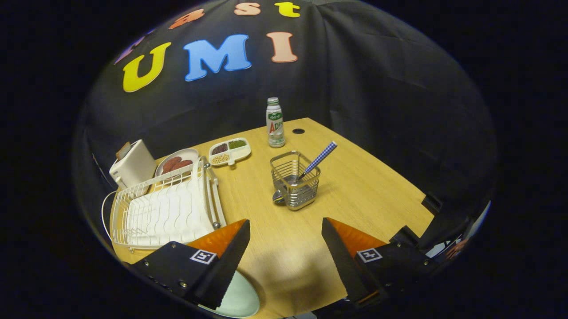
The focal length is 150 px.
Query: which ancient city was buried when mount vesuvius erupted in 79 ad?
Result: pompeii was buried by the eruption, along with nearby herculaneum.
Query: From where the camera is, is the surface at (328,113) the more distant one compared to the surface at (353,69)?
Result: Yes
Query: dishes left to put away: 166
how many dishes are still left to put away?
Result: 166 dishes
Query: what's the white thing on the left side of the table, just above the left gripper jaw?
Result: it's a white wire dish rack.
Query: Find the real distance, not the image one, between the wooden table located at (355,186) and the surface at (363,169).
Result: 0.082 meters
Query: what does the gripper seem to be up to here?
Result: it looks like it's about to handle or tidy kitchen items on a table, though the exact task isn't clear.
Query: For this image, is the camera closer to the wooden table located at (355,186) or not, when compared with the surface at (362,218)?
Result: No
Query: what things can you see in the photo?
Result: dish rack, bottle, wire basket, divided dish, plate, toaster-like white box, colorful letters, gripper jaws
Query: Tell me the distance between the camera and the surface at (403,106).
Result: 0.480 meters
